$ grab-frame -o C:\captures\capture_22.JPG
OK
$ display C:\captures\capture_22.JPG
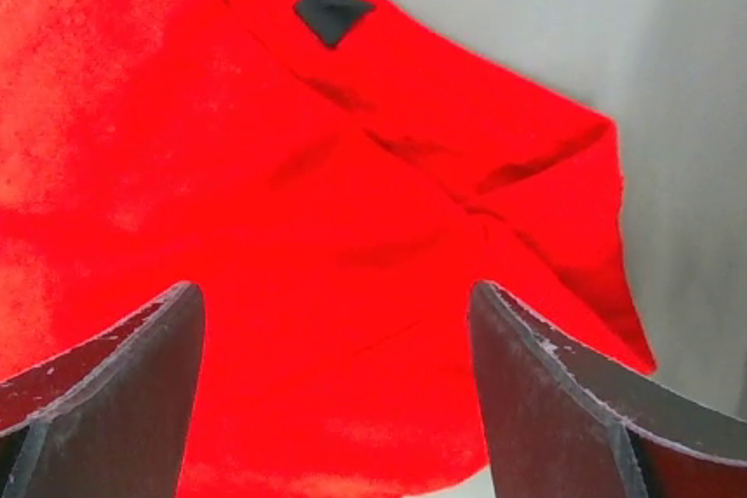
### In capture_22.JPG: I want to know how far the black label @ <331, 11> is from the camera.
19.6 cm.

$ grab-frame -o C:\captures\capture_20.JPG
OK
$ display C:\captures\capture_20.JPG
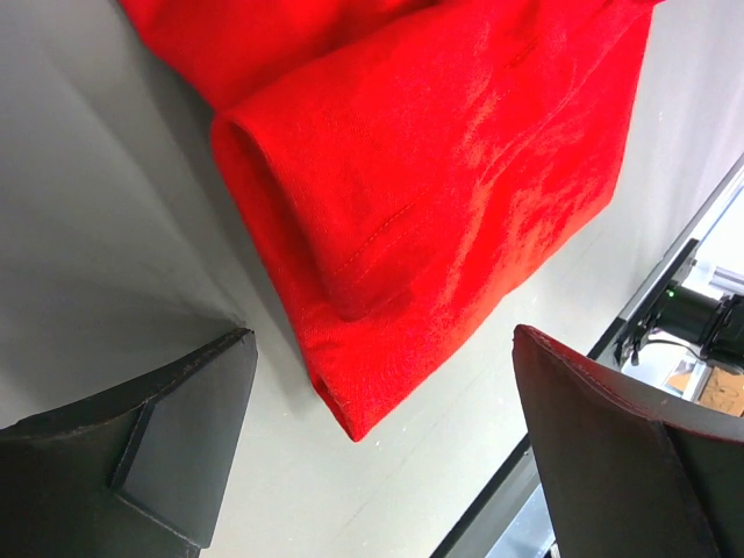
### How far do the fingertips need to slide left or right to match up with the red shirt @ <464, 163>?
Right 2.4 cm.

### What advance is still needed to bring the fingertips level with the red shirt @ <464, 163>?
3.2 cm.

